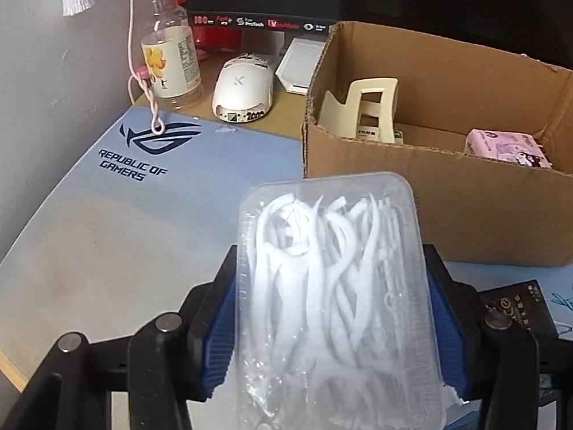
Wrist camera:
**Question:** Passing an item from the spot of the pink packet at column 492, row 145 to the spot of the bottle at column 170, row 54, which image direction does it move: right or left?
[1] right [2] left
**Answer:** [2] left

**Question:** If a finger tracing straight across the picture must touch the pink packet at column 492, row 145 before the bottle at column 170, row 54, does it start from the right or left?
[1] right [2] left
**Answer:** [1] right

**Question:** If the photo were rotated a quarter turn counterclockwise, would the cardboard box at column 482, row 210 end up nearer the bottom or top?
[1] bottom [2] top
**Answer:** [2] top

**Question:** Turning the photo upside down by flipping it top to bottom, on which side would the cardboard box at column 482, row 210 appear, left or right?
[1] right [2] left
**Answer:** [1] right

